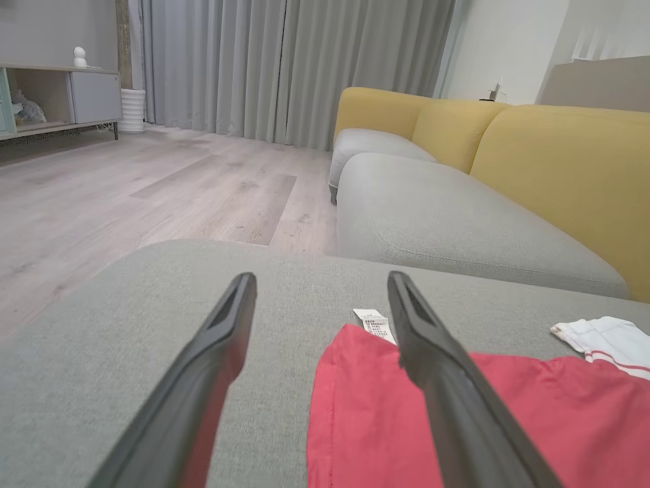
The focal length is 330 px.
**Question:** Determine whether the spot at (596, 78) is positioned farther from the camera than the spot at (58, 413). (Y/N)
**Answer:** Y

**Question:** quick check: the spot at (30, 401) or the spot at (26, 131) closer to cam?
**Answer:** It looks like the spot at (30, 401) is nearer.

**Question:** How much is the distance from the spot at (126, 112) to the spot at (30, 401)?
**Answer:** My estimate is 318 cm.

